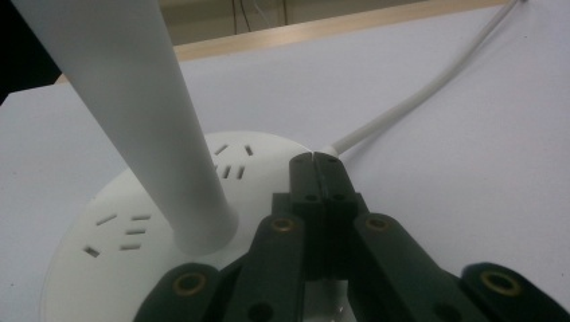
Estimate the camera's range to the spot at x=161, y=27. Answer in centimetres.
Somewhere near 6.2 cm.
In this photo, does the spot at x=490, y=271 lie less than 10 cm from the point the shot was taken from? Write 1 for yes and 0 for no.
1
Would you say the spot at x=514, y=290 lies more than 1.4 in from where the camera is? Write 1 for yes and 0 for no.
1
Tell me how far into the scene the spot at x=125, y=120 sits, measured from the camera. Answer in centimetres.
It's roughly 6.5 cm from the lens.
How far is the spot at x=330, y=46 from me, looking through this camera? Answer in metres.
The spot at x=330, y=46 sits about 0.269 m away.
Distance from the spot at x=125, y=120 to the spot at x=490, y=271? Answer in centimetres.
It comes to 8.1 cm.
